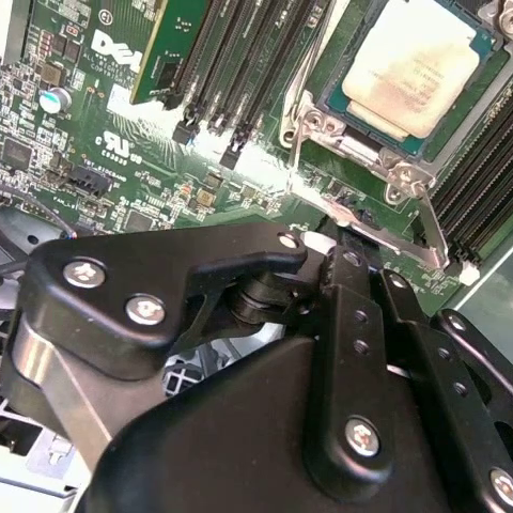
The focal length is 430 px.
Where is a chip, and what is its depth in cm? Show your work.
Location: (16, 155)
Opposite edges: (2, 151), (30, 158)
Apparent size = √((30 - 2)² + (158 - 151)²) = 29 px
True size ≈ 1.2 cm
Depth = focal length · true size / apparent size = 430 · 1.2 / 29 = 17.8 cm
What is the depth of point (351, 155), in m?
0.183
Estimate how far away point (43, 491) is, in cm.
18.6
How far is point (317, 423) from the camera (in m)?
0.063
